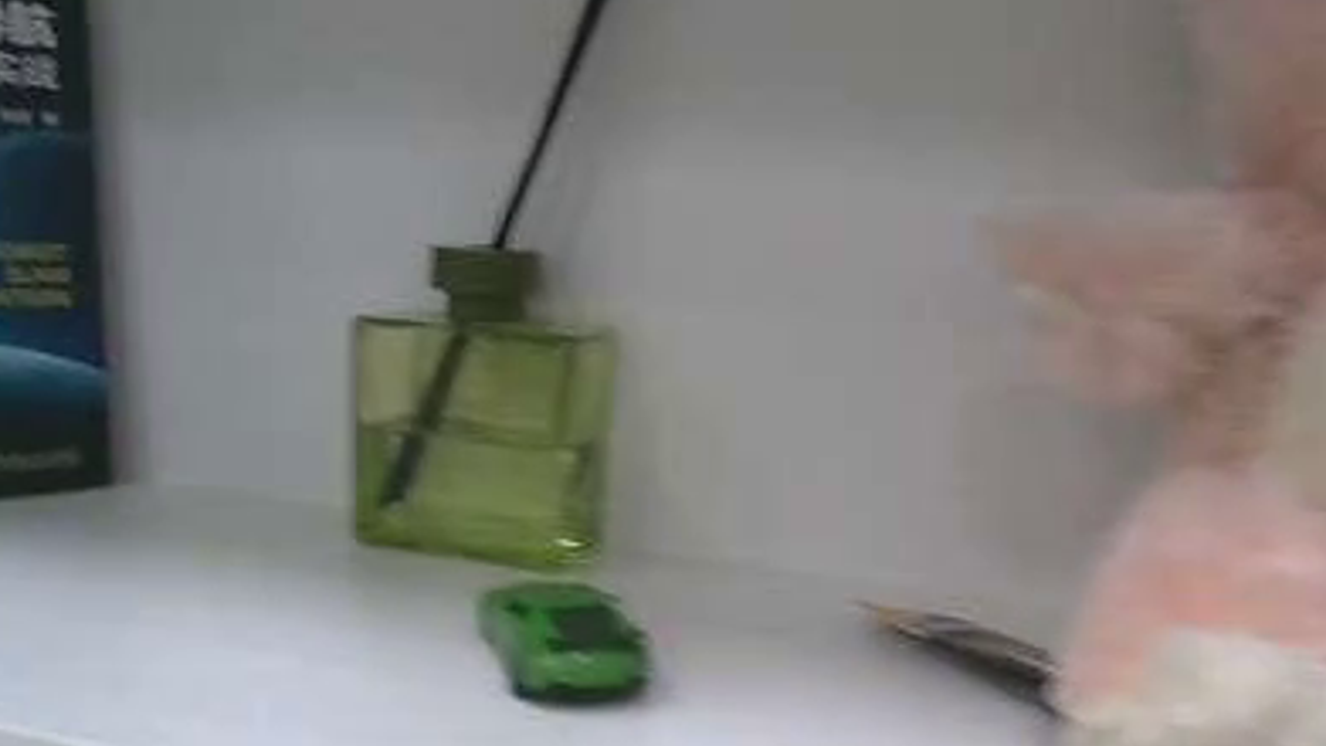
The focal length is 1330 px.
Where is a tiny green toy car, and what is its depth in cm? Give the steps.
Location: (561, 639)
Opposite edges: (490, 644), (646, 644)
Size in the image = 646 − 490 = 156 px
Real size ≈ 4.6 cm
Distance = focal length × real size / size in the image = 1330 × 4.6 / 156 = 39.2 cm
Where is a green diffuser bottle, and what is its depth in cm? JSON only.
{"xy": [483, 435], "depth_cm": 49.5}
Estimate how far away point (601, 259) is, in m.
0.511
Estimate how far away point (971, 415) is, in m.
0.477
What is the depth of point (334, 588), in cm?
45.7
